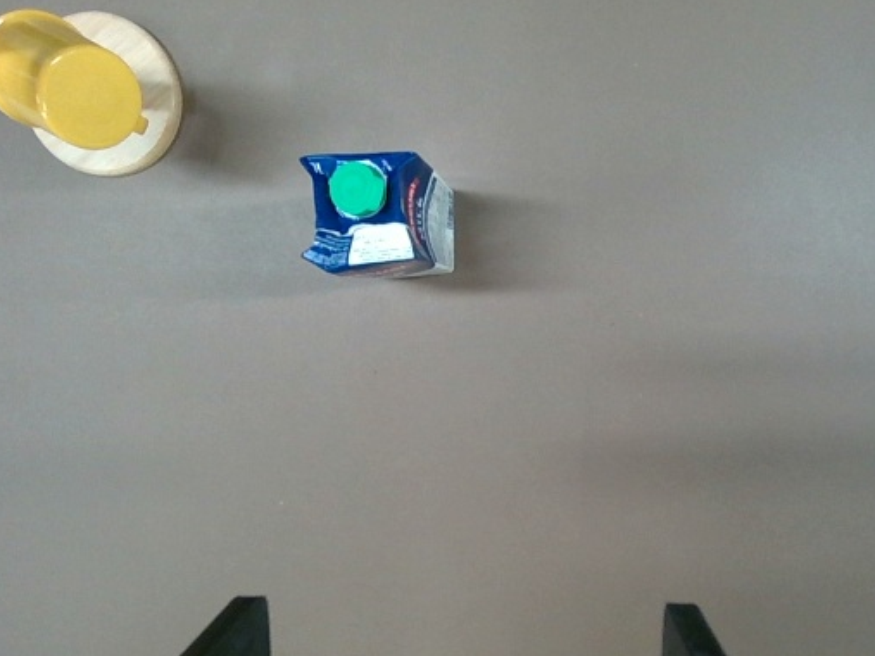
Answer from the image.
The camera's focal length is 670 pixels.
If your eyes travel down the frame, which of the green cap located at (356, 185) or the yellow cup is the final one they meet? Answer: the green cap
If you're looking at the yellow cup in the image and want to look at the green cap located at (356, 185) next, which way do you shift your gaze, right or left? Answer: right
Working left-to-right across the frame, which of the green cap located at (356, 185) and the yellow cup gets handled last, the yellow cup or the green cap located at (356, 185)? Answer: the green cap
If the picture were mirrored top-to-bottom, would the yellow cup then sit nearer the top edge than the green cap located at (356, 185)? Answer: no
